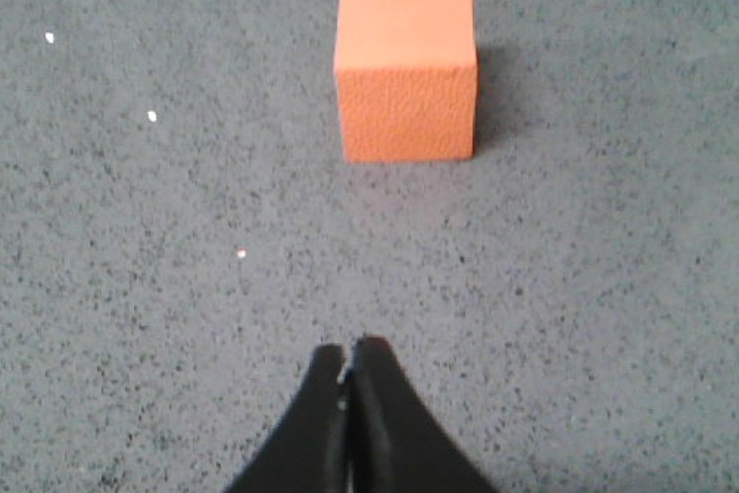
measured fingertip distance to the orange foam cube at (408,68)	20.1 centimetres
